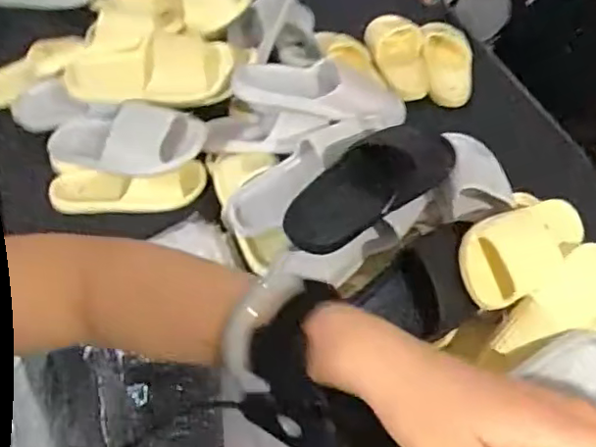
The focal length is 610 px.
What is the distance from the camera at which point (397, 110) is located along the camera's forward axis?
3.094 feet

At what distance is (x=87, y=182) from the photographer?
98.9cm

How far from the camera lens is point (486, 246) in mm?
771

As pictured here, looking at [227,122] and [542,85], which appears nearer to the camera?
[227,122]

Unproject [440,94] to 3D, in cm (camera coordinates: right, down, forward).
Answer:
(27.8, -25.2, 120.0)

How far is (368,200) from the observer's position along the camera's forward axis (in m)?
0.78

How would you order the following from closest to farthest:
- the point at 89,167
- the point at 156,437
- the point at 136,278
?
the point at 136,278
the point at 156,437
the point at 89,167

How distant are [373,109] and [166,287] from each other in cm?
63.7

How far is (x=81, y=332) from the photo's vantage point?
0.39 meters

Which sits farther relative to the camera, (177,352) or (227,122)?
(227,122)

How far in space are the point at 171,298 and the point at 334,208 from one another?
0.44 meters

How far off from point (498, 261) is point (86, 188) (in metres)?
0.64

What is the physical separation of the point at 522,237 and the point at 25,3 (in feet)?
3.70

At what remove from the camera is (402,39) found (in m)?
1.30

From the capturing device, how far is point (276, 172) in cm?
91.1

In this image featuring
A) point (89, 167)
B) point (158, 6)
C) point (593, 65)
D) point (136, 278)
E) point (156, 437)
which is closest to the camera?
point (136, 278)

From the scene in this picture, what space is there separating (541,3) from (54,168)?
3.581 ft

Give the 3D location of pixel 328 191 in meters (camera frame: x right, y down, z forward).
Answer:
(0.040, -0.041, 0.790)

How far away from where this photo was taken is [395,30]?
1.29 m

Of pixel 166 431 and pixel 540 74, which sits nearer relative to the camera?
pixel 166 431

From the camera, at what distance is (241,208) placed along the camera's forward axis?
89.9cm

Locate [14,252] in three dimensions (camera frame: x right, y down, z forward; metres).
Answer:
(-0.179, 0.018, 0.388)

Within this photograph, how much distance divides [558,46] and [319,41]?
2.048 feet
